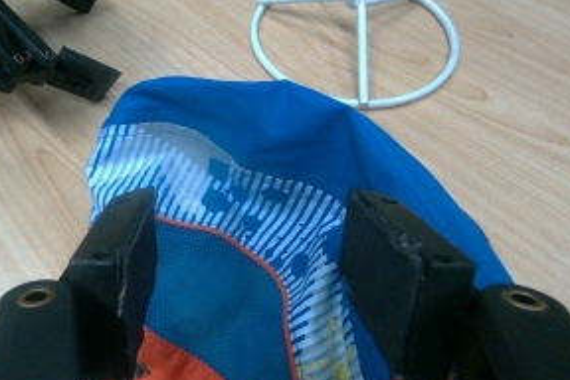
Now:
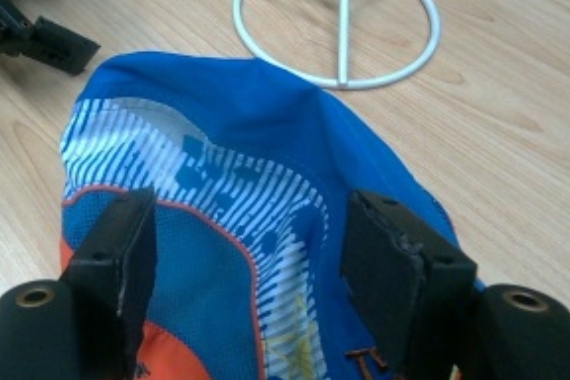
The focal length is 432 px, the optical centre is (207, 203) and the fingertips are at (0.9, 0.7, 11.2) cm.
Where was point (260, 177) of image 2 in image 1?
[288, 199]
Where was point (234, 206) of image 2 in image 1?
[262, 229]
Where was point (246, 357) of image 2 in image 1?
out of view
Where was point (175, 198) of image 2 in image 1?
[201, 222]
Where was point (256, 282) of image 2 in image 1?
[288, 305]
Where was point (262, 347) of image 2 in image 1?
[297, 373]
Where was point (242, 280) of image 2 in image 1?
[273, 303]
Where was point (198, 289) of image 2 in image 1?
[228, 314]
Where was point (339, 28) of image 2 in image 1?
[358, 49]
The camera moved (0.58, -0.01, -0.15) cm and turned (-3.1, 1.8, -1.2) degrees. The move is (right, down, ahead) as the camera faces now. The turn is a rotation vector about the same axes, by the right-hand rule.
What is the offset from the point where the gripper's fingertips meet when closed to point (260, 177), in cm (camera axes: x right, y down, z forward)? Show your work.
In image 1: (288, 199)
Lens distortion: small
Corrected for the turn = (288, 199) rotated by (3.1, -1.8, 1.2) degrees = (274, 177)
Parallax in x = 274 - 260 = 14 px
Pixels from centre = 274 - 207 = 67 px
Depth = (focal length * move right - pixels from centre * move ahead) / parallax = (432 * 0.58 - 67 * (-0.15)) / 14 = (250.56 - (-10.05)) / 14 = 260.61 / 14 = 18.6 cm
Right of the camera = (x - centre x) * depth / focal length = (260 - 207) * 18.6 / 432 = 2.3 cm
Down from the camera = (y - centre y) * depth / focal length = (177 - 203) * 18.6 / 432 = -1.1 cm
From the fingertips = (right, down, depth) - fingertips = (2.3, -1.1, 18.6) - (0.9, 0.7, 11.2) = (1.4, -1.8, 7.4) cm
Between the fingers? no
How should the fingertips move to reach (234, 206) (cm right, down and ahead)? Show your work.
In image 1: (262, 229)
Lens distortion: small
Corrected for the turn = (262, 229) rotated by (3.1, -1.8, 1.2) degrees = (248, 207)
Parallax in x = 248 - 234 = 14 px
Pixels from centre = 248 - 207 = 41 px
Depth = (focal length * move right - pixels from centre * move ahead) / parallax = (432 * 0.58 - 41 * (-0.15)) / 14 = (250.56 - (-6.15)) / 14 = 256.71 / 14 = 18.3 cm
Right of the camera = (x - centre x) * depth / focal length = (234 - 207) * 18.3 / 432 = 1.1 cm
Down from the camera = (y - centre y) * depth / focal length = (206 - 203) * 18.3 / 432 = 0.1 cm
From the fingertips = (right, down, depth) - fingertips = (1.1, 0.1, 18.3) - (0.9, 0.7, 11.2) = (0.2, -0.6, 7.1) cm
Between the fingers? no
